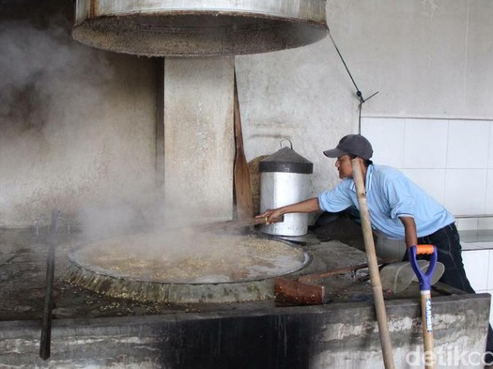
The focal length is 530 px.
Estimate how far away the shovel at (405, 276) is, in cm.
287.1
